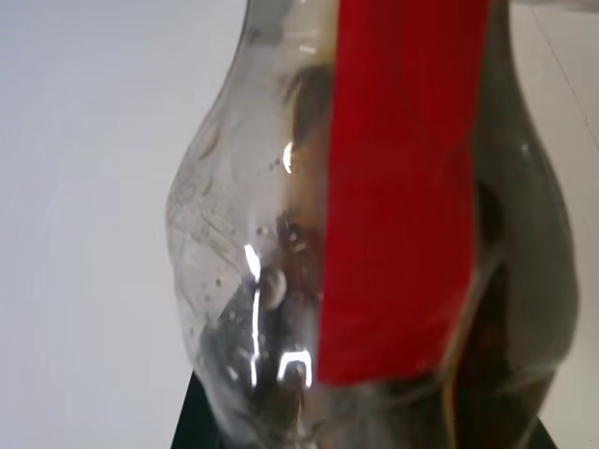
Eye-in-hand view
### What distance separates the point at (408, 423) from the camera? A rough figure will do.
0.07 m

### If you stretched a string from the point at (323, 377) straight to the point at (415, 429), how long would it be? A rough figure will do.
0.02 m

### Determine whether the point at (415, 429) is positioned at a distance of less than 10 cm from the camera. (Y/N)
Y

